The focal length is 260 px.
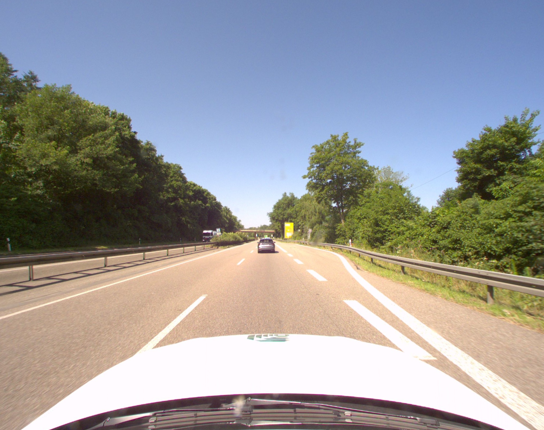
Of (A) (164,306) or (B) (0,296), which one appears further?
(B) (0,296)

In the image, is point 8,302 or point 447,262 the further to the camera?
point 447,262

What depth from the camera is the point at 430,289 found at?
7.18 meters

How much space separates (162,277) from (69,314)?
501 centimetres

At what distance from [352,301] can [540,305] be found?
3.63 m

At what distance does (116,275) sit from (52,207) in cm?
2653

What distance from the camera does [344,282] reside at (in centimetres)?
857

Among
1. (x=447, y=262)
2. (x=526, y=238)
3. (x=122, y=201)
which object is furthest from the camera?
(x=122, y=201)

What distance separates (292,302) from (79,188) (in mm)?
34551

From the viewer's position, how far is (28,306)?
223 inches

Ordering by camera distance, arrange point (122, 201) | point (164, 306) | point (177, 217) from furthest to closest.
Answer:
point (177, 217) > point (122, 201) > point (164, 306)

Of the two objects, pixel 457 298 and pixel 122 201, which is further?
pixel 122 201

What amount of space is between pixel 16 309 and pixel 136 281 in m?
3.68

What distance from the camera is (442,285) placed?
24.5ft

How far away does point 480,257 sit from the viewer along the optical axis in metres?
8.09

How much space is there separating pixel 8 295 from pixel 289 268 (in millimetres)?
9977

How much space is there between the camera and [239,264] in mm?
14413

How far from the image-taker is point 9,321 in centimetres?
452

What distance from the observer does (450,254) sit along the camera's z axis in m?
8.79

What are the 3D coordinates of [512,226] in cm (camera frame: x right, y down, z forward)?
(639, 31, 708)

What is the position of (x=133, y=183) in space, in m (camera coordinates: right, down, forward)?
(-17.77, -3.84, 32.79)

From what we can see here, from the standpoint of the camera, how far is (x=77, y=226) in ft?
103

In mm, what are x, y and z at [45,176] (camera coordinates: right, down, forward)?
(-27478, -4497, 30952)
